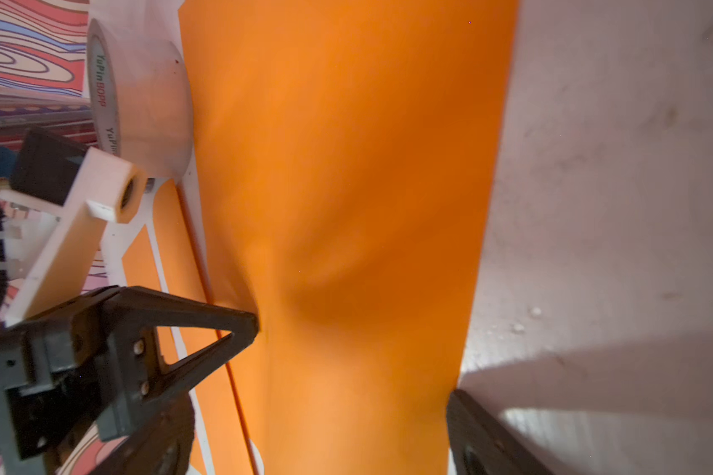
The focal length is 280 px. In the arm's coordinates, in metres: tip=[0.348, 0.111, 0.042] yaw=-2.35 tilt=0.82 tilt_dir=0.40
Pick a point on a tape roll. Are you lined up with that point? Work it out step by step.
Tape roll: pixel (135, 66)
Where the gripper would land if lowered vertically: (383, 364)
Offset right in the picture ≈ -0.159 m
Offset up in the picture ≈ 0.137 m
Picture right, in the arm's axes = (cos(yaw), sin(yaw)) = (cos(-2.35), sin(-2.35)) = (-0.703, -0.711)
Picture up, in the arm's axes = (-sin(yaw), cos(yaw)) = (0.711, -0.703)
Move = offset right * picture right + offset up * picture up = -0.159 * (-0.703, -0.711) + 0.137 * (0.711, -0.703) = (0.209, 0.017) m
Target = tip + move = (0.348, 0.111) + (0.209, 0.017) = (0.557, 0.128) m
Length of the move = sqrt(0.209^2 + 0.017^2) = 0.210 m
Lined up (within 0.02 m)? 0.210 >= 0.02, so no
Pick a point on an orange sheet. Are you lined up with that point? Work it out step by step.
Orange sheet: pixel (348, 91)
Where the gripper would land if lowered vertically: (383, 364)
Offset right in the picture ≈ -0.014 m
Offset up in the picture ≈ 0.101 m
Picture right, in the arm's axes = (cos(yaw), sin(yaw)) = (cos(-2.35), sin(-2.35)) = (-0.703, -0.711)
Picture up, in the arm's axes = (-sin(yaw), cos(yaw)) = (0.711, -0.703)
Move = offset right * picture right + offset up * picture up = -0.014 * (-0.703, -0.711) + 0.101 * (0.711, -0.703) = (0.082, -0.061) m
Target = tip + move = (0.348, 0.111) + (0.082, -0.061) = (0.430, 0.050) m
Length of the move = sqrt(0.082^2 + (-0.061)^2) = 0.102 m
Lined up (within 0.02 m)? 0.102 >= 0.02, so no
